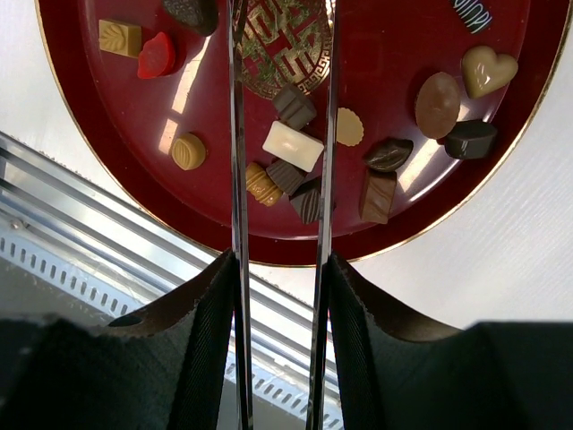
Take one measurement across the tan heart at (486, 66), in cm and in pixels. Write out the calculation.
True size ≈ 2.6 cm
Edges: (477, 47), (497, 88)
Size in pixels = √((497 − 477)² + (88 − 47)²) = 46 px
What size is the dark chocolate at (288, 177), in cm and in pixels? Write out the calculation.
True size ≈ 2.4 cm
Edges: (272, 164), (299, 186)
Size in pixels = √((299 − 272)² + (186 − 164)²) = 35 px
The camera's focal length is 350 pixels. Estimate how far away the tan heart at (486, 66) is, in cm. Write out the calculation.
Distance from the camera = focal length × true size / size in pixels = 350 × 2.6 / 46 = 19.8 cm
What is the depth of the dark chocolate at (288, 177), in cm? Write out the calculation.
Distance from the camera = focal length × true size / size in pixels = 350 × 2.4 / 35 = 24.0 cm
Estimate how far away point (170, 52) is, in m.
0.223
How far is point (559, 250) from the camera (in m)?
0.246
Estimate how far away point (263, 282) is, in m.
0.306
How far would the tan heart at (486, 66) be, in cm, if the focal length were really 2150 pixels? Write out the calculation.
Distance from the camera = focal length × true size / size in pixels = 2150 × 2.6 / 46 = 121.5 cm
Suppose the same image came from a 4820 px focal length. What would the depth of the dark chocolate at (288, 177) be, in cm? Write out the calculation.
Distance from the camera = focal length × true size / size in pixels = 4820 × 2.4 / 35 = 330.5 cm
